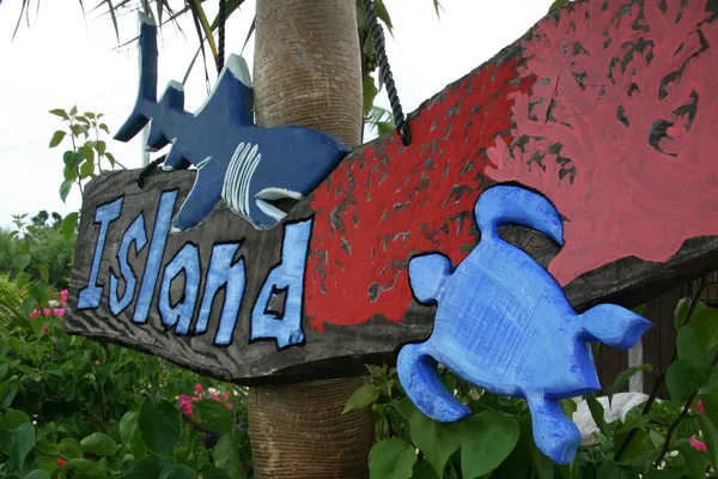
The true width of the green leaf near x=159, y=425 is 0.05 meters.
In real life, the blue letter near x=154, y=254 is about 0.20 meters long.
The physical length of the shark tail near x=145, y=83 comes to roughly 0.19 meters.
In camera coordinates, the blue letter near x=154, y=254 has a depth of 1.53 meters.
